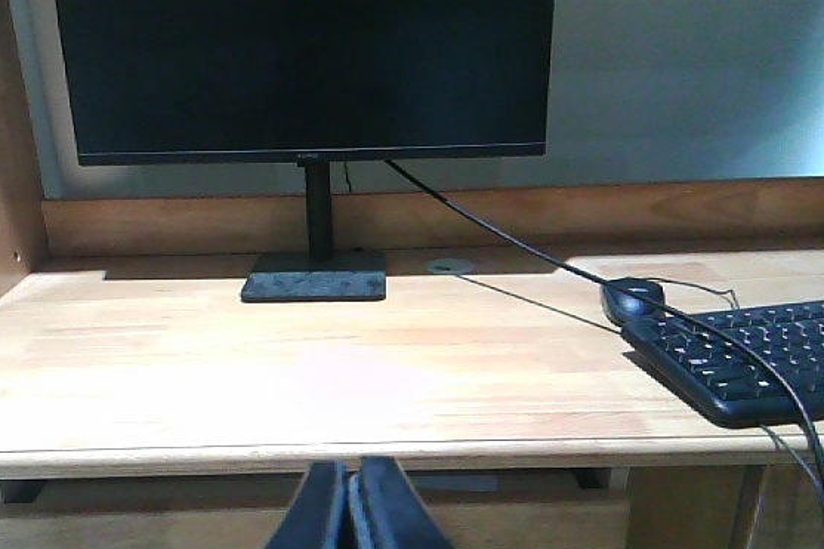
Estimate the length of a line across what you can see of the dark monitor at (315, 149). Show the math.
Real size ≈ 53.0 cm
Opposite edges: (77, 149), (543, 149)
Size in the image = 543 − 77 = 466 px
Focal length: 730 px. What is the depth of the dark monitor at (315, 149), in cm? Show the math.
Depth = focal length × real size / size in the image = 730 × 53.0 / 466 = 83.0 cm
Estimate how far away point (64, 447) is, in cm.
56.9
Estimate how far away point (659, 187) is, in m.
1.016
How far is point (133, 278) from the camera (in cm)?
95.1
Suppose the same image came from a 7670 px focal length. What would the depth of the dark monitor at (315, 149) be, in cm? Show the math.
Depth = focal length × real size / size in the image = 7670 × 53.0 / 466 = 872.3 cm
